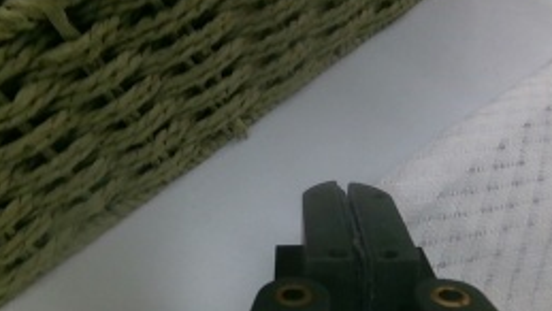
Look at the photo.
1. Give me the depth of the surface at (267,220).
14.5 centimeters
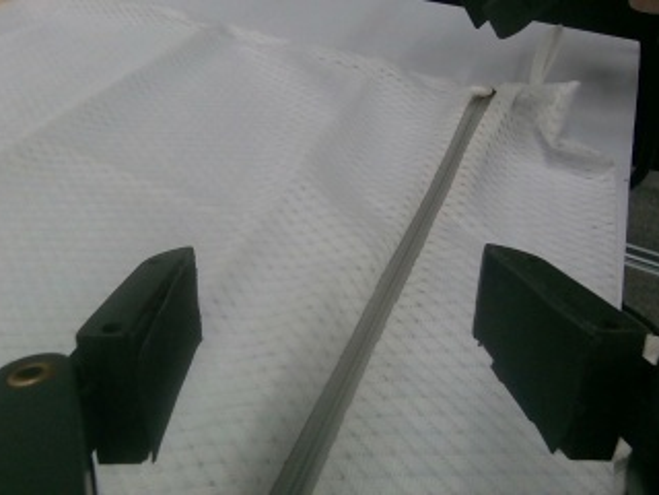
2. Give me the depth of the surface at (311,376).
16.2 centimeters
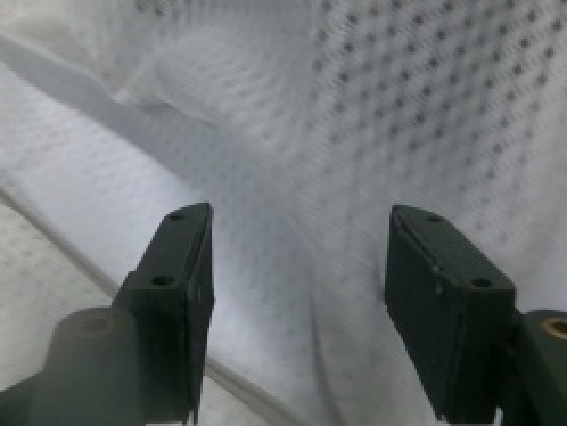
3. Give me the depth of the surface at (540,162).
12.8 centimeters
